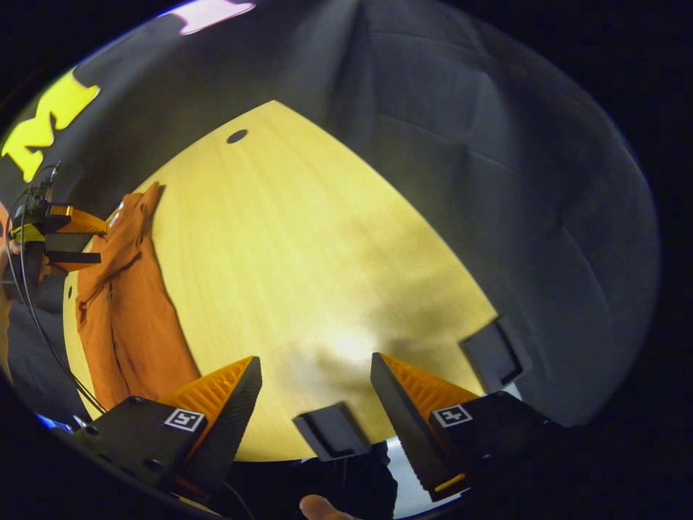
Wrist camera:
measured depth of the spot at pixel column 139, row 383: 8.0 inches
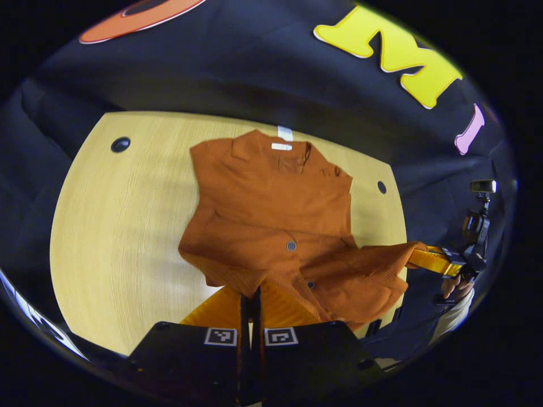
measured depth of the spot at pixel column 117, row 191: 12.2 inches
